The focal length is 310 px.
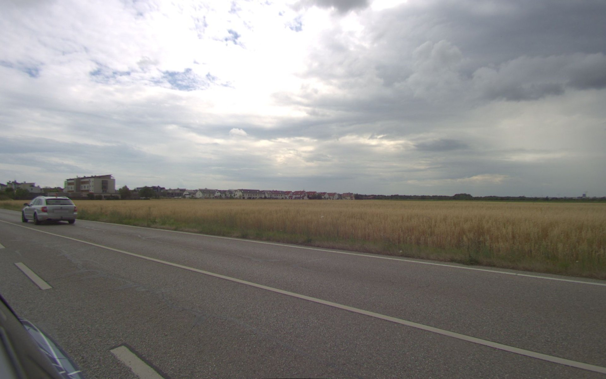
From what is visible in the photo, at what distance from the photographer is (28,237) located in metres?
11.5

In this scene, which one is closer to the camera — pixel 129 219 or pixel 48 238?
pixel 48 238

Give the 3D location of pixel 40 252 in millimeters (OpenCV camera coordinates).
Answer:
(-6762, 1643, 8258)

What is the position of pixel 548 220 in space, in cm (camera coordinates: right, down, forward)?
(651, 82, 821)

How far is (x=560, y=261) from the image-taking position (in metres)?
6.55

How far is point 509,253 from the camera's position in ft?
24.3

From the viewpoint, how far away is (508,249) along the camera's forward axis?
7.54 meters

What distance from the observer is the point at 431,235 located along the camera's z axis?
30.7ft

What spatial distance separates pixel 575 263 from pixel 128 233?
1481 cm

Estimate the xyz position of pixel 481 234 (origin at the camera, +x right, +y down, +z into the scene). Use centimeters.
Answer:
(507, 125, 872)

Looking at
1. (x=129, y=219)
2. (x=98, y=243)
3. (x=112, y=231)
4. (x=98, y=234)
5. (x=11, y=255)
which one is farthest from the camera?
(x=129, y=219)

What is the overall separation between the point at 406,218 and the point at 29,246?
11.8 metres

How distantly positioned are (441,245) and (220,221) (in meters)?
9.60

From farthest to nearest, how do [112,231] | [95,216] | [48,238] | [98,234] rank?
[95,216], [112,231], [98,234], [48,238]

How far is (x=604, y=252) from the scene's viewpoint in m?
6.58

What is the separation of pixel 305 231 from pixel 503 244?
5.25 meters

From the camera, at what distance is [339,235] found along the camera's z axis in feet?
33.6

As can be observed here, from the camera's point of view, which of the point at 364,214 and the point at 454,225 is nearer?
the point at 454,225

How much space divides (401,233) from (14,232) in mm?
15602

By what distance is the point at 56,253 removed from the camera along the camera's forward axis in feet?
27.1

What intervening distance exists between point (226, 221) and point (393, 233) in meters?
7.05

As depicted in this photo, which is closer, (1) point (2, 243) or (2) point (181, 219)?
(1) point (2, 243)

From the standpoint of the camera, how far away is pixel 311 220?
11777 mm
